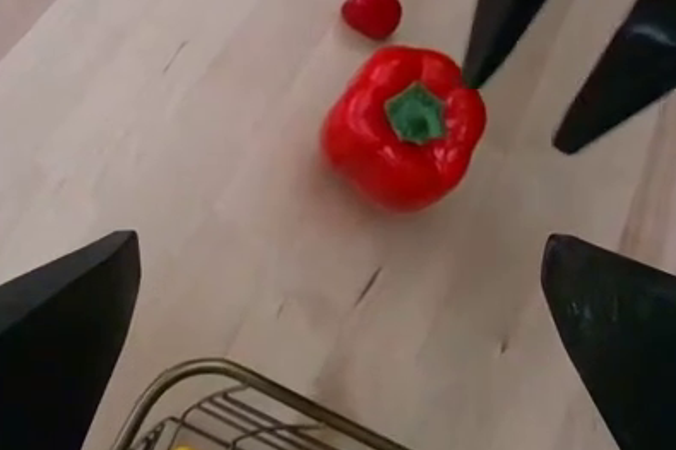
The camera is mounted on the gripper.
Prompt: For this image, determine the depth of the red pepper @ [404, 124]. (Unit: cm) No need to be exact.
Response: approx. 26 cm

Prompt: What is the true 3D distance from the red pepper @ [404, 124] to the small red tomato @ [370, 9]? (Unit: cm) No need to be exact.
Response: approx. 11 cm

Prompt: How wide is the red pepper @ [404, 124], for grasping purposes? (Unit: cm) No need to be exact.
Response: approx. 7 cm

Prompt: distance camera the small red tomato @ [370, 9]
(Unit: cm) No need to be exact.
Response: approx. 34 cm

